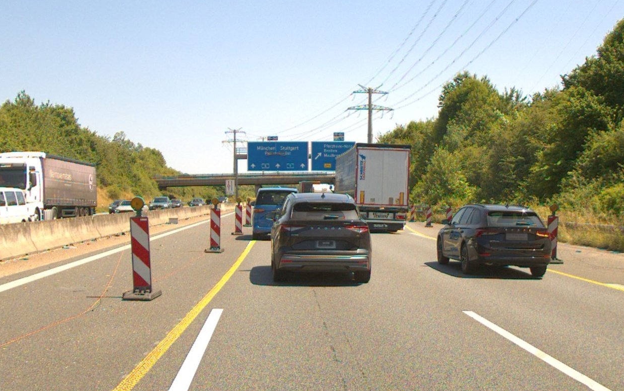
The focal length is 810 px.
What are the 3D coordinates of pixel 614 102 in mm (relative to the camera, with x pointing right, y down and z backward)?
(16875, -4956, -45108)

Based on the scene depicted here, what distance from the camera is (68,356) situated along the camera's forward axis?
7.79 meters

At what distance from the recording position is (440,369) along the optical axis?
7.28 m

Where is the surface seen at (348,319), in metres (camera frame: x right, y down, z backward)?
(0.47, 1.52, -10.41)

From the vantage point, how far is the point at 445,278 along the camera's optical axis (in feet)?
52.5

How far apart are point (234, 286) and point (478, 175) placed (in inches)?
2068

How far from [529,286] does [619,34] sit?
37142 mm

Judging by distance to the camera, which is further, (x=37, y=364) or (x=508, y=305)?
(x=508, y=305)

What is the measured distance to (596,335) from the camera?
371 inches

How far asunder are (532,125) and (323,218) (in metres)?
45.3

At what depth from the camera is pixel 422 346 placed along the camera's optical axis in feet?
27.9

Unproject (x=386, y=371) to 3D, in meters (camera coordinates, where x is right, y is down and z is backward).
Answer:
(0.67, 1.50, -7.28)

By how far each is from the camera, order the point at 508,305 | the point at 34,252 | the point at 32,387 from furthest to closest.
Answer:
the point at 34,252 → the point at 508,305 → the point at 32,387

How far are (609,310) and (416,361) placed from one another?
523cm

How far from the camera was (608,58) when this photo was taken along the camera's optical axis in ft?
154

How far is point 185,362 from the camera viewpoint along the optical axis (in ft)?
24.9

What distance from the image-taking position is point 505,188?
176 ft

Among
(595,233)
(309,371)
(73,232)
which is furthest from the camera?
(595,233)

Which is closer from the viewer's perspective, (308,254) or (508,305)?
(508,305)

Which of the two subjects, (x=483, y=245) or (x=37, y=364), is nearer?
(x=37, y=364)

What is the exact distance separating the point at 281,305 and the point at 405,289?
3.17 m

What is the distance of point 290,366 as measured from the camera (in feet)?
24.3

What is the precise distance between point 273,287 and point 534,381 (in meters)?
7.69
